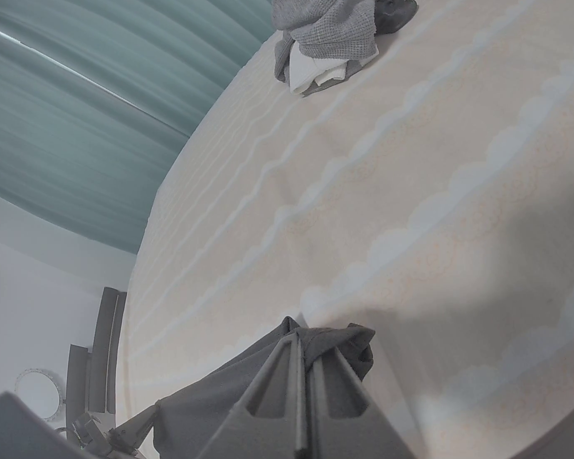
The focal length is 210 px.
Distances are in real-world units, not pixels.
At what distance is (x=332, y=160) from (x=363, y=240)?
0.247ft

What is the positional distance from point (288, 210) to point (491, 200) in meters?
0.143

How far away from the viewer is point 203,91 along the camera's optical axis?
1.166 metres

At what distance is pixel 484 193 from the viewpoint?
3.05 inches

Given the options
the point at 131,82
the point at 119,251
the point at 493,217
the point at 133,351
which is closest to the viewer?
the point at 493,217

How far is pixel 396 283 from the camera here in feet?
0.323

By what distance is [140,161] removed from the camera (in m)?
1.447

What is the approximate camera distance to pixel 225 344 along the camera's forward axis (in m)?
0.186

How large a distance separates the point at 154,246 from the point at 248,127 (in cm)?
51.3

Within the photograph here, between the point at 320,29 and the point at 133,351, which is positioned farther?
the point at 133,351

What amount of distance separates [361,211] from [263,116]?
0.273m

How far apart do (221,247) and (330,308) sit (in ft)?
0.568

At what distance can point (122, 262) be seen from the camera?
209.0 centimetres

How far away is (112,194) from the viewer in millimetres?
1612

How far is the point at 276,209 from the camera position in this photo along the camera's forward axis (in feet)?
0.649

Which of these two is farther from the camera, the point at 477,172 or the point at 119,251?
the point at 119,251

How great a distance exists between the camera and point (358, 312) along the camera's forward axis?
108mm

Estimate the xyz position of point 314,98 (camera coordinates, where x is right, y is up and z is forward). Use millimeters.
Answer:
(30, 151, 224)

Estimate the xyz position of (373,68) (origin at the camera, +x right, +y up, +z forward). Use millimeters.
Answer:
(83, 158, 170)

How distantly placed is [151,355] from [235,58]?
1448mm

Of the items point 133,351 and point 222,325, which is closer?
point 222,325

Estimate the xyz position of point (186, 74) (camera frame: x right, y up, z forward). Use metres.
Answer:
(-0.626, 0.931, 1.070)

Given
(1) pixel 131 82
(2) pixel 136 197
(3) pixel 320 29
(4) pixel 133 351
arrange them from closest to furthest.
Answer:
(3) pixel 320 29
(4) pixel 133 351
(1) pixel 131 82
(2) pixel 136 197
